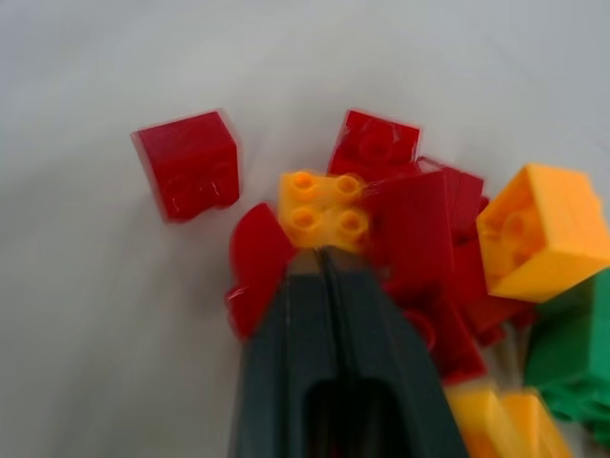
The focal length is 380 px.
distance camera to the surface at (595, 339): 103 mm
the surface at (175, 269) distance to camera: 131 mm
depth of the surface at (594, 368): 99 mm
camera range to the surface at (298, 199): 119 mm
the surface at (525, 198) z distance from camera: 111 mm
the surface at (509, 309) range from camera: 115 mm
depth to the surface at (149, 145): 119 mm
